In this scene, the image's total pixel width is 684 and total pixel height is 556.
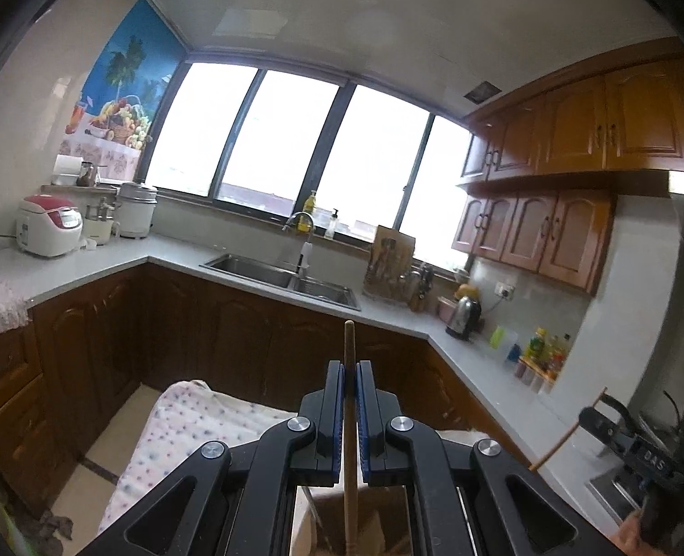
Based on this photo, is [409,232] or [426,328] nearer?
[426,328]

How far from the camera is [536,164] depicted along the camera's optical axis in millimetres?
985

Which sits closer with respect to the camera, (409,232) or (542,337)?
(542,337)

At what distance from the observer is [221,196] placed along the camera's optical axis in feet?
5.85

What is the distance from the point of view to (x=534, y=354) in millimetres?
1092

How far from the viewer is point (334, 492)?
227 mm

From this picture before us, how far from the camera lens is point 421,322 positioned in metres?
1.47

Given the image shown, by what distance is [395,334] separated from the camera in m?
1.30

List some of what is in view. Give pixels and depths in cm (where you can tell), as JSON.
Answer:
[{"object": "wooden chopstick", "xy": [350, 442]}, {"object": "sink", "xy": [282, 278], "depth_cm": 154.9}, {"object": "wooden utensil holder", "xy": [346, 533]}, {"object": "rice cooker", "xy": [49, 223]}]

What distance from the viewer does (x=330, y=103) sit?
1.72 m

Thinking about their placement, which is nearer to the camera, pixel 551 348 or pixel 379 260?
pixel 551 348

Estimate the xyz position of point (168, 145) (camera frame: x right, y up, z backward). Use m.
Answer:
(-1.297, 1.016, -1.636)

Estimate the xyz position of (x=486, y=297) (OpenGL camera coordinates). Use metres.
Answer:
(0.992, -0.122, -1.749)

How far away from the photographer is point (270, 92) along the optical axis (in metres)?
1.66

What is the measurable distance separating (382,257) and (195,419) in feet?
4.42

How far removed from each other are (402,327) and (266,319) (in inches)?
25.03

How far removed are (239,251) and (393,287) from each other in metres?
1.00

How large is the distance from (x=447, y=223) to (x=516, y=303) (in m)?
0.81
